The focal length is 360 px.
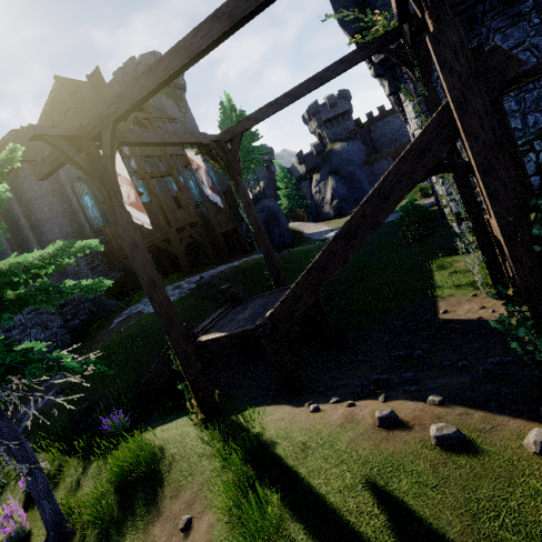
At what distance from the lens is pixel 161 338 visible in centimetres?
1355

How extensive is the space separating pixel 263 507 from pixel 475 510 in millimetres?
2416

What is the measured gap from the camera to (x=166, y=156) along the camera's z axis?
74.9 ft

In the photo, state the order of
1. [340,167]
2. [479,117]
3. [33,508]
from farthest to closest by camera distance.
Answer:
[340,167]
[33,508]
[479,117]

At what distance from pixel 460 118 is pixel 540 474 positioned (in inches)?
161

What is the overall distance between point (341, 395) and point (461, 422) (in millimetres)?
2390

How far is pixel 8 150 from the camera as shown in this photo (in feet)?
20.1

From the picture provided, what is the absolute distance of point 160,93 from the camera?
42.2m

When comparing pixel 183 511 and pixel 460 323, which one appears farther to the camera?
pixel 460 323

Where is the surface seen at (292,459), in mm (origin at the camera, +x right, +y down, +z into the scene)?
(279, 2660, 5211)

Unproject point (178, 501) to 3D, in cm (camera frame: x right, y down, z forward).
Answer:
(-152, 369, 575)

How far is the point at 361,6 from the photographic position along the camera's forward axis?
528 inches

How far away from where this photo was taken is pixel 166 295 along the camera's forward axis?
7349 millimetres

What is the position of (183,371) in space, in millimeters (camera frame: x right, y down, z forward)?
(-1907, 2142, 7598)

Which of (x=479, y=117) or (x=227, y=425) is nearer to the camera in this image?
(x=479, y=117)

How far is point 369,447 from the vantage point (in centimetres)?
493

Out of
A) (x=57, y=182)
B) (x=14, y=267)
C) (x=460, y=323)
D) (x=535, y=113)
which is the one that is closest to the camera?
(x=14, y=267)

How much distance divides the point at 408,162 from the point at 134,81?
4.88 meters

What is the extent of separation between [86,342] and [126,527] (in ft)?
42.2

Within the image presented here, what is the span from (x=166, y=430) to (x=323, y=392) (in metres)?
3.42

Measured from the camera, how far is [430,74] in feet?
30.8

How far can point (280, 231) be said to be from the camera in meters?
41.5

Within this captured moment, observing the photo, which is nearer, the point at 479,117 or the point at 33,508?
the point at 479,117
